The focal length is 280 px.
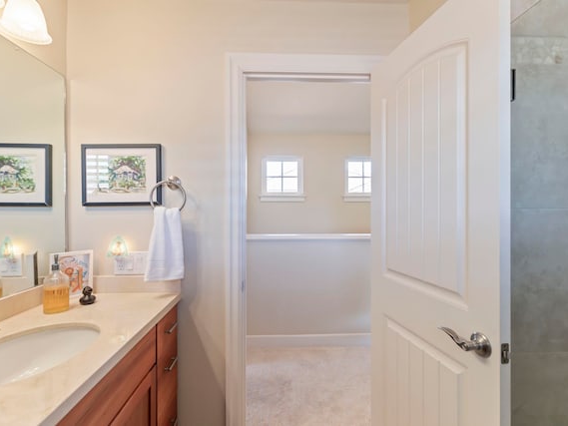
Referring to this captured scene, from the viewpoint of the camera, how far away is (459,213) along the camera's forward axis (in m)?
0.86

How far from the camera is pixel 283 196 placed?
3989 mm

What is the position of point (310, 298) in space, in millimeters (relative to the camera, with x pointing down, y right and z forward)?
(799, 246, 2602)

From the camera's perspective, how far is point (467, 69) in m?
0.83

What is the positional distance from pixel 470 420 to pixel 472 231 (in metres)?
0.55

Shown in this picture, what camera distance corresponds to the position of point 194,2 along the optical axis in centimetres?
141

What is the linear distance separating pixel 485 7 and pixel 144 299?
5.34 ft

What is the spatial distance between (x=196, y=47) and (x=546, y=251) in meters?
1.74

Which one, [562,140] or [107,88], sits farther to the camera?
[107,88]

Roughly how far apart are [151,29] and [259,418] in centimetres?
229

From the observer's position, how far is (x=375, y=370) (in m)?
1.33

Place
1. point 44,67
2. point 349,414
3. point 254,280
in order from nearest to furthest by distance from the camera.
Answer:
point 44,67 < point 349,414 < point 254,280

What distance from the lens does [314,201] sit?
407 centimetres

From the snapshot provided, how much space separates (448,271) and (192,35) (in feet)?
5.15

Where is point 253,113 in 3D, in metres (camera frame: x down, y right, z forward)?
(-1.14, -0.36, 3.17)

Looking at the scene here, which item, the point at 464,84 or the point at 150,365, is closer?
the point at 464,84

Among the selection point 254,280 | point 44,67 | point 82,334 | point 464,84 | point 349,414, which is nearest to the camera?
point 464,84

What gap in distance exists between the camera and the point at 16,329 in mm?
933

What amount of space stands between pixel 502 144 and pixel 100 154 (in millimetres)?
1633

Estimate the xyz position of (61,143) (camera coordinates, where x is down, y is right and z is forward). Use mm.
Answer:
(-342, -1092, 1335)

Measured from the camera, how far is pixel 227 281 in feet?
4.68

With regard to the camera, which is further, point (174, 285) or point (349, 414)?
point (349, 414)

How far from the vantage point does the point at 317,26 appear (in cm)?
146
